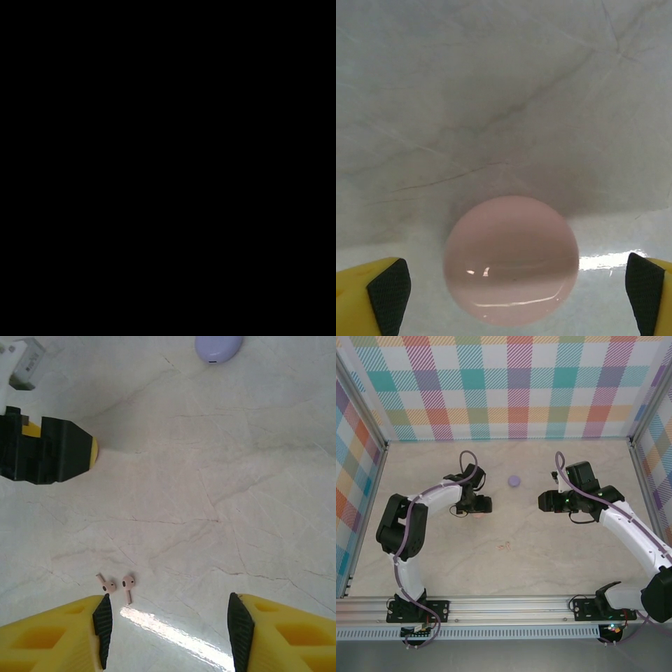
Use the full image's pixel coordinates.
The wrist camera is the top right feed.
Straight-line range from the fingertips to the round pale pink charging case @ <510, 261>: 5 millimetres.
